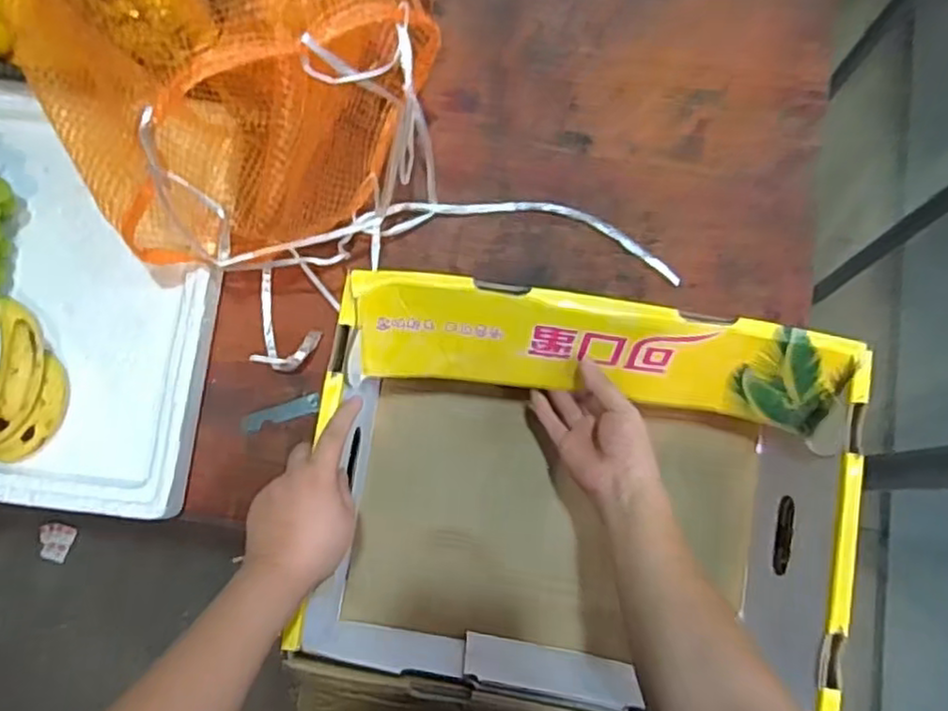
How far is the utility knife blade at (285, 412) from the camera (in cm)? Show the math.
Opposite edges: (242, 424), (319, 403)
True size ≈ 8.6 cm
Apparent size = √((319 − 242)² + (424 − 403)²) = 80 px
Focal length ≈ 670 px
Depth = focal length × true size ÷ apparent size = 670 × 8.6 ÷ 80 = 72.0 cm
